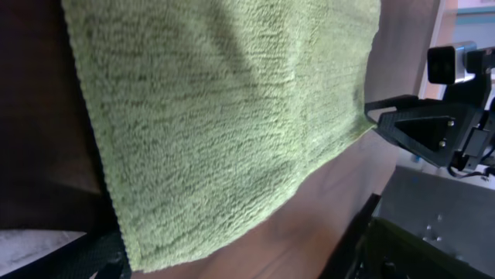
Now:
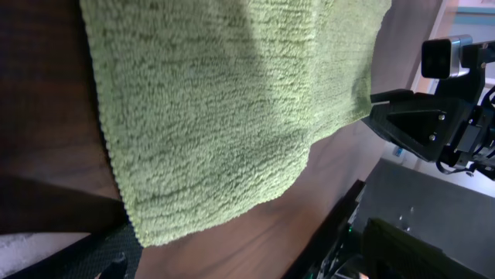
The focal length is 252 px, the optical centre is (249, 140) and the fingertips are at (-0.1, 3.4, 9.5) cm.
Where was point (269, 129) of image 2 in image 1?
[258, 166]
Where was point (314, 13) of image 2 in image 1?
[291, 57]
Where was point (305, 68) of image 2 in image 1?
[286, 106]
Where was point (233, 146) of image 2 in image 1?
[226, 187]
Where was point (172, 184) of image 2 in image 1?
[175, 232]
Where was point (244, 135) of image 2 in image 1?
[236, 175]
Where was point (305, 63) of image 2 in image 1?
[287, 102]
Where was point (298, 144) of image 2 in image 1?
[286, 176]
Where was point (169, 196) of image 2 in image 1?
[172, 244]
